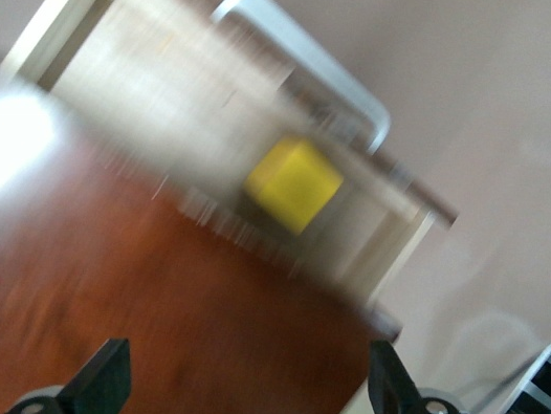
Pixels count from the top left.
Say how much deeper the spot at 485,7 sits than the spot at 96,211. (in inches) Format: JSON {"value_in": 10.2}
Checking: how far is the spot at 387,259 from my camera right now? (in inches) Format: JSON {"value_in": 14.5}
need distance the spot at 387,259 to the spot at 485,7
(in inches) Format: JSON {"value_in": 14.2}
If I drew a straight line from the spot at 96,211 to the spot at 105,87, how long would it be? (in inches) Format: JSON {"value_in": 4.5}
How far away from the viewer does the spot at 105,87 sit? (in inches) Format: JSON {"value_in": 11.9}
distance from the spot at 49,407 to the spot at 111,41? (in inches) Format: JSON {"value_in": 10.3}
